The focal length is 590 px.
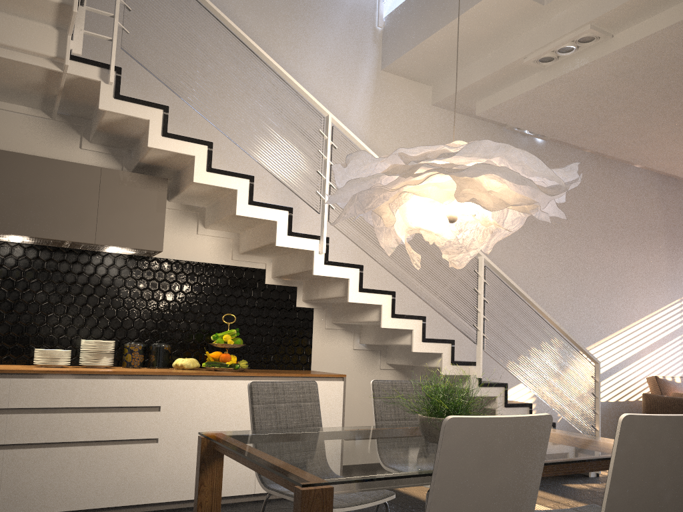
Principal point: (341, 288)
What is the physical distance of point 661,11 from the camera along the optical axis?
13.7ft

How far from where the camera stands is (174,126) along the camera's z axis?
4615 mm

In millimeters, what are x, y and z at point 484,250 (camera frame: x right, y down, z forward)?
(651, -174, 2687)

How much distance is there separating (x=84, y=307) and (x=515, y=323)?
11.1 feet

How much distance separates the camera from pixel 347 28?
5.48 m

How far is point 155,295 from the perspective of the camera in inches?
175

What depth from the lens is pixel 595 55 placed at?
15.2 ft

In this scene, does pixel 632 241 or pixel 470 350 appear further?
pixel 632 241

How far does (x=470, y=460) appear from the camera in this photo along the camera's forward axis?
1.69m

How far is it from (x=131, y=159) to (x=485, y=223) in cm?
289

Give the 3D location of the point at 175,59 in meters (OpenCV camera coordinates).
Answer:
(-1.04, -1.43, 3.68)

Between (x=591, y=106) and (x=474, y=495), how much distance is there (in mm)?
4830

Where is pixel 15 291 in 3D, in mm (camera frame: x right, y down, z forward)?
(-2202, 21, 3983)

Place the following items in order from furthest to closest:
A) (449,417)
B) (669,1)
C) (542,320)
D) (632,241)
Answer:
(632,241) → (542,320) → (669,1) → (449,417)

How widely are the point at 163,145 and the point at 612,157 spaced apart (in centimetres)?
573

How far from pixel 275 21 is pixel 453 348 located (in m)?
3.18

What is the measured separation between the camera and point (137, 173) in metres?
4.39

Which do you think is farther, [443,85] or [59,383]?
[443,85]

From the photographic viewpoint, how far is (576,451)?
241 centimetres

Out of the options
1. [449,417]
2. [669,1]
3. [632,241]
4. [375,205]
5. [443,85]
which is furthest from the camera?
[632,241]

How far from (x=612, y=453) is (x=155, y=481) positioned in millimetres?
2858

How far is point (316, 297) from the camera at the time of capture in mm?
4811

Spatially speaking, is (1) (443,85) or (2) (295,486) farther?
(1) (443,85)
